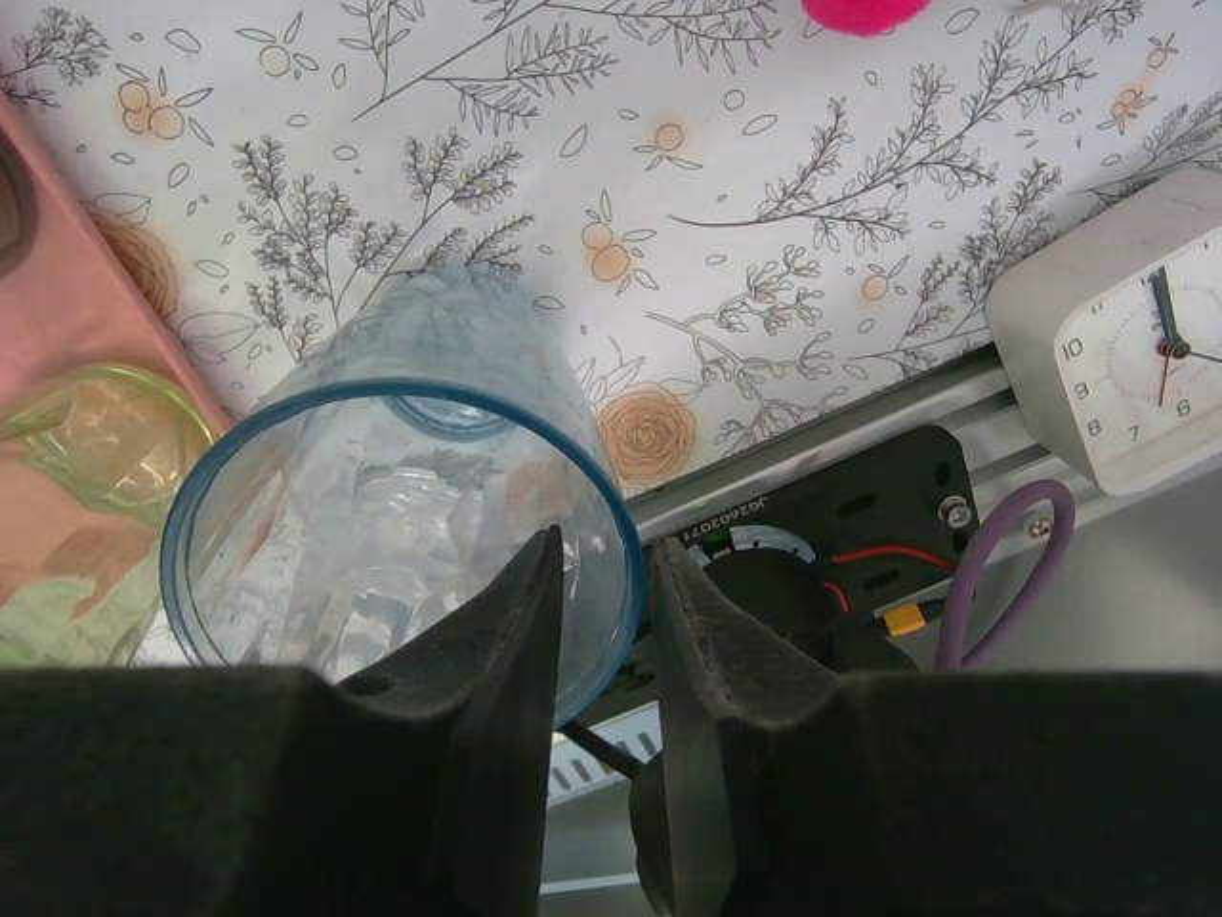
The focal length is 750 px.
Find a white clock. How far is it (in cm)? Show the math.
Pixel: (1127, 354)
Endpoints: (1103, 211), (1103, 491)
Apparent span = 491 - 211 = 280 px
Real span ≈ 9.8 cm
Distance = focal length * real span / apparent span = 750 * 9.8 / 280 = 26.3 cm
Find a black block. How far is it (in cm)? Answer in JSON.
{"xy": [821, 526], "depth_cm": 29.5}
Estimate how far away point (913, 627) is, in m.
0.315
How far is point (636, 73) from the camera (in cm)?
22.4
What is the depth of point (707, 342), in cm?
26.5
